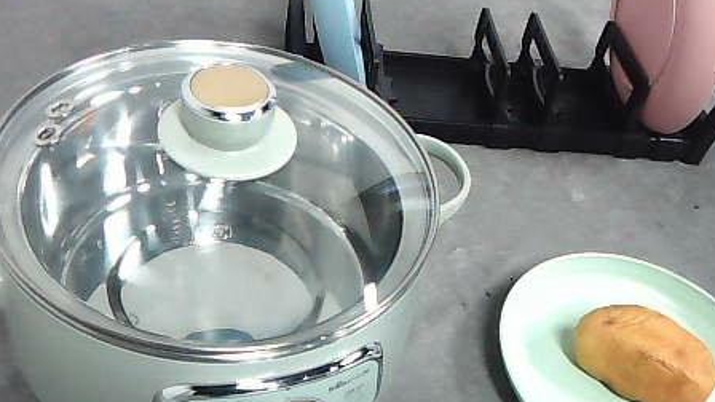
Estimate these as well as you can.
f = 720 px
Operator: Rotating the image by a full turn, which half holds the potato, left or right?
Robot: right
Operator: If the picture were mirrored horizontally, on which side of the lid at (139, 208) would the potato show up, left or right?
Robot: left
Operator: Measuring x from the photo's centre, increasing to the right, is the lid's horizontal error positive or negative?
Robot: negative
